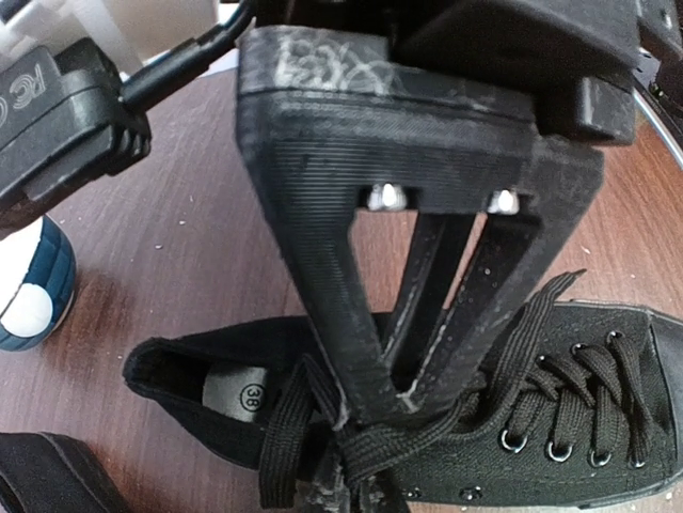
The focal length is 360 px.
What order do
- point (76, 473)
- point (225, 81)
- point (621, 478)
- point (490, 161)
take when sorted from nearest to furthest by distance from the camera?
point (490, 161) → point (621, 478) → point (76, 473) → point (225, 81)

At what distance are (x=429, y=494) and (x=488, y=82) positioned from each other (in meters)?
0.11

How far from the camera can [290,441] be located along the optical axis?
0.317ft

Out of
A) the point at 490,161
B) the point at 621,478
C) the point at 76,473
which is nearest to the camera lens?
the point at 490,161

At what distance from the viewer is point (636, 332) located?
105 millimetres

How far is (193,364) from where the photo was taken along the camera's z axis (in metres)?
0.13

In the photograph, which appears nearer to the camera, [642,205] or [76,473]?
[76,473]

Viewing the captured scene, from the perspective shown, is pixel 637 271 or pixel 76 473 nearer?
pixel 76 473

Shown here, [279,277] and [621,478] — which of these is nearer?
[621,478]

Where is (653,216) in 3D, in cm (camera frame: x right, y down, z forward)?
(19.6, -3.3, 17.5)

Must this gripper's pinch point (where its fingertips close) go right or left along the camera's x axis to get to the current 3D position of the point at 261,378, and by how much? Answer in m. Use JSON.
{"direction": "left", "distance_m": 0.038}

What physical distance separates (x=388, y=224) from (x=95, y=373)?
21.6cm

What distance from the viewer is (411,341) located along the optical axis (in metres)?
0.09

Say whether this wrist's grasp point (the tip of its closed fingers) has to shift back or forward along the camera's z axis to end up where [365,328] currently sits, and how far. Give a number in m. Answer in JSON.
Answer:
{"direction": "back", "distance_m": 0.028}

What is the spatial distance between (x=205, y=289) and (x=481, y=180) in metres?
0.19

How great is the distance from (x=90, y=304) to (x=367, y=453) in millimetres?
252

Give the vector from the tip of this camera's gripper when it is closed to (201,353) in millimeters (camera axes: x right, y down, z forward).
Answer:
(-57, -21, 31)

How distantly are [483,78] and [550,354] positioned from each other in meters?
0.10

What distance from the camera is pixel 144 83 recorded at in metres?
0.06

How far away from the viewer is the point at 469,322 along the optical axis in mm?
72

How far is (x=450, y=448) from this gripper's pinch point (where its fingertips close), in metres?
0.03

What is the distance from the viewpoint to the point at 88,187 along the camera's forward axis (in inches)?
12.39

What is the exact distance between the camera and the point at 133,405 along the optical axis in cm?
17.6

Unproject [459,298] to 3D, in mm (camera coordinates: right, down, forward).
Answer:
(24, 7, 76)

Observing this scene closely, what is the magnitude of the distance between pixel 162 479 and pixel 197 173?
0.746ft

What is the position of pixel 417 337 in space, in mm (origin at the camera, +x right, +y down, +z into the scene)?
(17, 18, 91)

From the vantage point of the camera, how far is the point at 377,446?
0.253 ft
